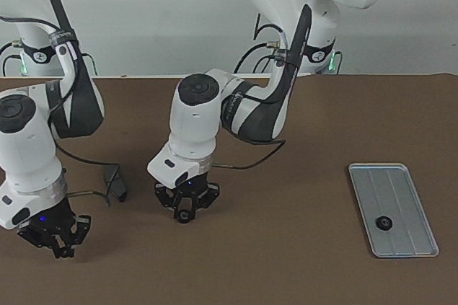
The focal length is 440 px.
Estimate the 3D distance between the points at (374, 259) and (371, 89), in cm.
51.6
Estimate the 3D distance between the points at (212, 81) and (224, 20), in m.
1.213
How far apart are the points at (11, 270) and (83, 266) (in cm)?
14.6
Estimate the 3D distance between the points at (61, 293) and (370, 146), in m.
0.804
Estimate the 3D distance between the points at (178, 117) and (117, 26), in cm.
124.1
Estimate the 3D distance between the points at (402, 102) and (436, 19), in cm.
96.3
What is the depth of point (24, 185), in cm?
68.0
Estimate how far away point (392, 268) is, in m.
0.922
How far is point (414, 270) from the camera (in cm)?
92.3
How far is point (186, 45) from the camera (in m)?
1.949
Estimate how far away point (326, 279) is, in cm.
91.0
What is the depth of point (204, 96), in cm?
71.8
